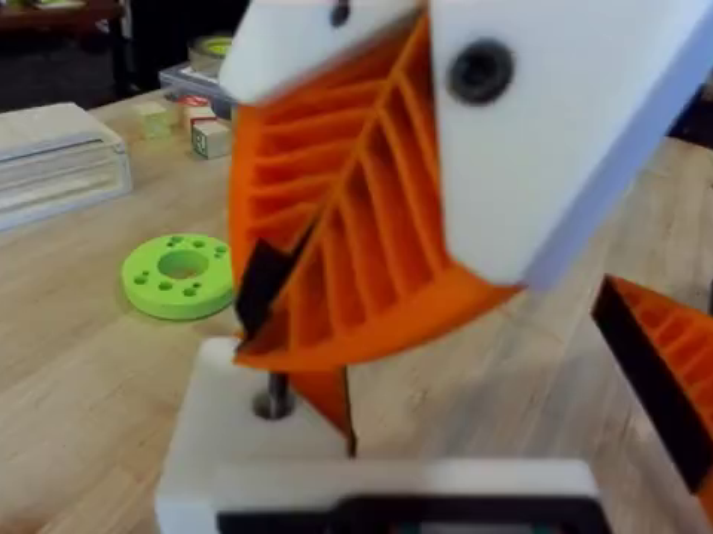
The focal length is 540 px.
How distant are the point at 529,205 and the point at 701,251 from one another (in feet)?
1.92

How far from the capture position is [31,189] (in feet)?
1.54

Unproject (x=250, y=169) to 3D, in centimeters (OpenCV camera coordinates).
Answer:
(-2.9, -2.6, 14.5)

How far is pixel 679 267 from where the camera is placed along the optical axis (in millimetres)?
542

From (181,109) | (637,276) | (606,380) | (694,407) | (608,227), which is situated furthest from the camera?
(181,109)

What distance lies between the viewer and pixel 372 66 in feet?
0.42

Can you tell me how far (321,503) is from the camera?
79 millimetres

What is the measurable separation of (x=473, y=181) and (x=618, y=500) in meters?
0.30

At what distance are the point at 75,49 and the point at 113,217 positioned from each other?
3.37 metres

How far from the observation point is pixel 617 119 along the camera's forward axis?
0.289ft

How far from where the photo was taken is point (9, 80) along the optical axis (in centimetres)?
274.9

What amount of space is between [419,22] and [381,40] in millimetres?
11

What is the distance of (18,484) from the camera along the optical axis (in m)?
0.28

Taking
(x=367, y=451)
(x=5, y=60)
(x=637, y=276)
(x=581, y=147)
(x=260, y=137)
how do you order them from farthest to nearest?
(x=5, y=60) → (x=637, y=276) → (x=367, y=451) → (x=260, y=137) → (x=581, y=147)

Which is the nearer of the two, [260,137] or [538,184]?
[538,184]

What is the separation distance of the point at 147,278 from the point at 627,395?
0.36m

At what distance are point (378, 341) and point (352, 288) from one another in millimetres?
15

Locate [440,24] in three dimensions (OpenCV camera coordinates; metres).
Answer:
(0.016, -0.047, 0.106)

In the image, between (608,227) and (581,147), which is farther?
(608,227)

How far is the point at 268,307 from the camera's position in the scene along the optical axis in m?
0.14

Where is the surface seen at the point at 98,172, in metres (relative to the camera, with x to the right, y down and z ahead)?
(-0.242, -0.088, 0.504)

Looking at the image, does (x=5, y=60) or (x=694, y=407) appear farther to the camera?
(x=5, y=60)

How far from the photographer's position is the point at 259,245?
0.14 metres
